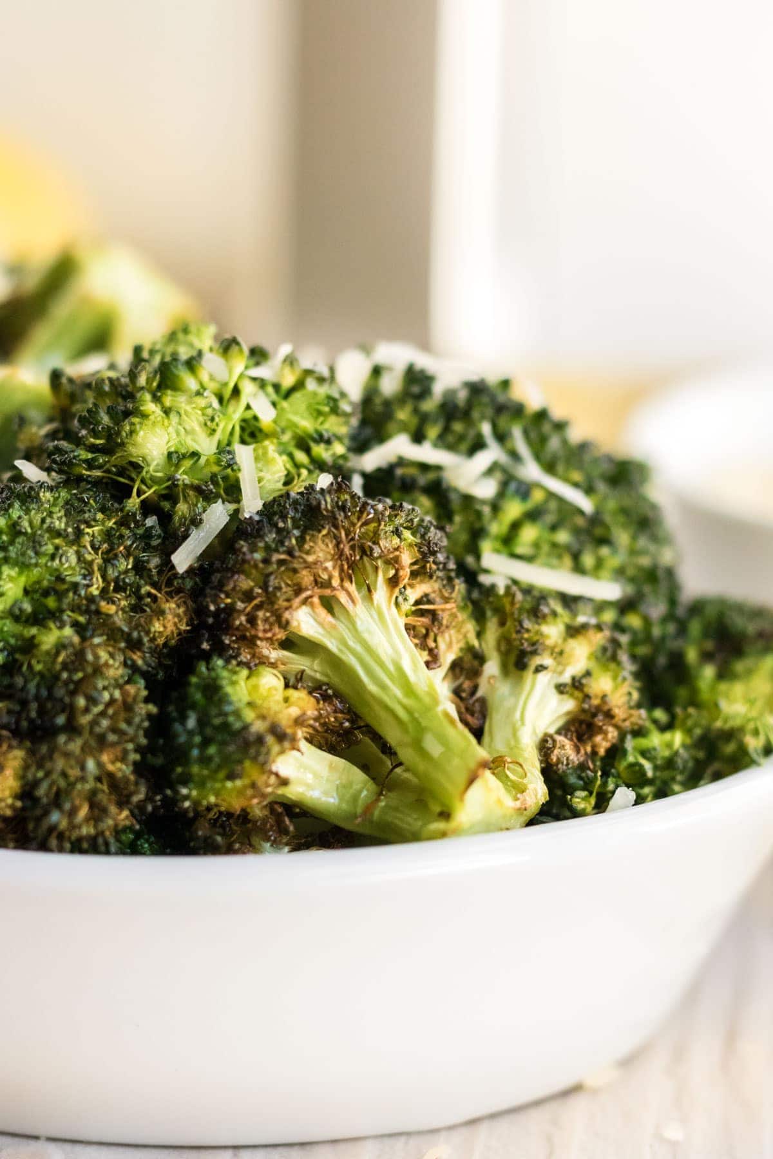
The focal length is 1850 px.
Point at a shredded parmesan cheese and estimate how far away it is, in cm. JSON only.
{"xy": [549, 577], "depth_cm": 31.3}
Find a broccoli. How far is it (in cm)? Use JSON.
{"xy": [366, 634], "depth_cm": 27.4}
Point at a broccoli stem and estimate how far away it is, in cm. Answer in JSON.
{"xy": [388, 687], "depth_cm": 27.3}
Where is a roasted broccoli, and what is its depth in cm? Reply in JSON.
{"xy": [522, 494], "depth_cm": 32.4}
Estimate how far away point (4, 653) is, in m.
0.27
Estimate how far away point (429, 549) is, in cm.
28.4
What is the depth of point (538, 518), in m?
0.32
